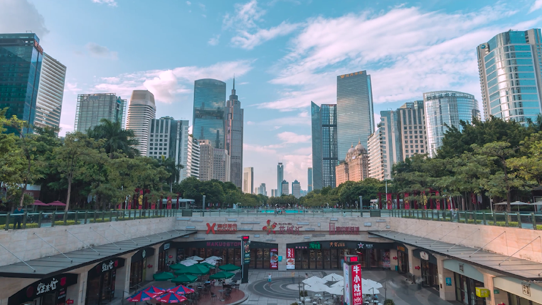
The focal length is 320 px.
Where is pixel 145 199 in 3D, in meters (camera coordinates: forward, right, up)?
(47.28, -18.77, -7.01)

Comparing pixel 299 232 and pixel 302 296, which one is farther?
pixel 299 232

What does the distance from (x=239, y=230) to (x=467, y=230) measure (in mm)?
22646

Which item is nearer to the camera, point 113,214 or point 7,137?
point 7,137

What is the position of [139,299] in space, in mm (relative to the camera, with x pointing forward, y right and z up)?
(18531, -7724, -8645)

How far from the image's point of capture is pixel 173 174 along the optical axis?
74625 millimetres

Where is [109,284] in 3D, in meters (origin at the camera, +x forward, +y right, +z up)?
(22.88, -11.72, -9.58)

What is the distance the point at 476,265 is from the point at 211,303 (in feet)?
56.1

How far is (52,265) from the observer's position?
47.1 ft

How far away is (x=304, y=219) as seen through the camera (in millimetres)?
36094

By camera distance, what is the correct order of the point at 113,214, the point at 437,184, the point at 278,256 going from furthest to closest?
1. the point at 278,256
2. the point at 437,184
3. the point at 113,214

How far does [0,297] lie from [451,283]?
26.4 meters

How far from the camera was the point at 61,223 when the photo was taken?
17.8m

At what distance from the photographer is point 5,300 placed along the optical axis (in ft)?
44.4

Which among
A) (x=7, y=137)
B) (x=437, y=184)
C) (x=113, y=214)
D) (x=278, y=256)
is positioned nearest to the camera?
(x=7, y=137)

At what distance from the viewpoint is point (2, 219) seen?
13.9 m

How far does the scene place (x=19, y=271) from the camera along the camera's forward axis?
12977mm

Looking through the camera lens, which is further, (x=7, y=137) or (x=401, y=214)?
(x=401, y=214)

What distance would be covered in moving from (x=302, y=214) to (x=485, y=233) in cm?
2063

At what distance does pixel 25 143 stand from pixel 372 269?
3435 centimetres

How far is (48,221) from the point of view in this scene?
16.8 metres

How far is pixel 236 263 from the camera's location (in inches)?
1421

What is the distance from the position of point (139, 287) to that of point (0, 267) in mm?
14901
